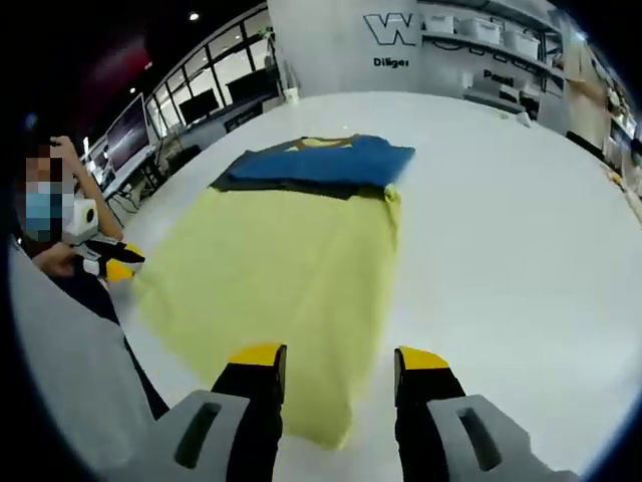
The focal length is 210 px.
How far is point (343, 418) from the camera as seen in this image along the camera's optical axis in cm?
11.0

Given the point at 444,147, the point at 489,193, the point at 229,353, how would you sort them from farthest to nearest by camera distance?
the point at 444,147
the point at 489,193
the point at 229,353

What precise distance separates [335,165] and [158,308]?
31.8cm

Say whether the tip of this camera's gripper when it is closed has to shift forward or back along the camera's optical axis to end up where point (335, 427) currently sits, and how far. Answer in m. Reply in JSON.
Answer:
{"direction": "back", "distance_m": 0.022}

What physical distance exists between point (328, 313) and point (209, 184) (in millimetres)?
406

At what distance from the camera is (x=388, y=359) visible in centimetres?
13.2

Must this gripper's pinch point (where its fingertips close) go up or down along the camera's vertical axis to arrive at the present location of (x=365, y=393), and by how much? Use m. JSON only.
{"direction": "down", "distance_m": 0.040}

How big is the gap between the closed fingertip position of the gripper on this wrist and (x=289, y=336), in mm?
55

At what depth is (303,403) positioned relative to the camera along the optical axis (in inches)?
4.73

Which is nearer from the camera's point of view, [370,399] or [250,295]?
[370,399]

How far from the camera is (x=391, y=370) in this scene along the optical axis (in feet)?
0.415

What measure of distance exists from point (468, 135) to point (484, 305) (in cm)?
42.0

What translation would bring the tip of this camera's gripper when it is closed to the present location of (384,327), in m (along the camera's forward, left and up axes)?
(0.020, -0.028, -0.002)

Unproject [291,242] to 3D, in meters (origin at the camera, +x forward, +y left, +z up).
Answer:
(0.223, 0.043, 0.009)

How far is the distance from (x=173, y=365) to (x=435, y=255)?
283mm

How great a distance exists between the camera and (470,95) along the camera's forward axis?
3.690ft

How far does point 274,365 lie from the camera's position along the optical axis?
3.17 inches

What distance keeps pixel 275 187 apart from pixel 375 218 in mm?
165

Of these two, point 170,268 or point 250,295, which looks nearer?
point 250,295

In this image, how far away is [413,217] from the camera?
21.5 cm

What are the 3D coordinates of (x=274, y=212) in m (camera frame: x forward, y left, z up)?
(0.264, 0.074, 0.050)

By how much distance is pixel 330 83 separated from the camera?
6.767ft

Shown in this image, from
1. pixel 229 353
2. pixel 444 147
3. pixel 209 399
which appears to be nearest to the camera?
pixel 209 399

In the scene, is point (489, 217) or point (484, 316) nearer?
point (484, 316)

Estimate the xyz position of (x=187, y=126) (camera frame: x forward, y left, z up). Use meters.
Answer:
(2.162, 2.110, 1.829)

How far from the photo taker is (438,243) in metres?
0.188

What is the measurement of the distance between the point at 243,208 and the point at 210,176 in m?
0.245
